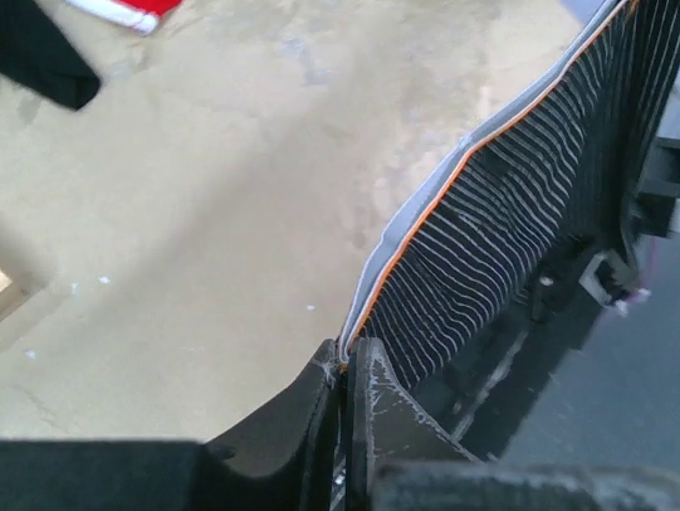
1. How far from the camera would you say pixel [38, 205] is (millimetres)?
It's 432 millimetres away.
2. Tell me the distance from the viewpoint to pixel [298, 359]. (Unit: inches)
That's 18.3 inches.
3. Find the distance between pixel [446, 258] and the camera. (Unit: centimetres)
Pixel [446, 258] sits about 20.1 centimetres away.
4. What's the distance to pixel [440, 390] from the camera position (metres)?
The depth is 0.489 metres.
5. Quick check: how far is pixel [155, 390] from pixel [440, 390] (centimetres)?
Somewhere around 24.3 centimetres.
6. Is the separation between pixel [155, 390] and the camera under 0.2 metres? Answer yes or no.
no
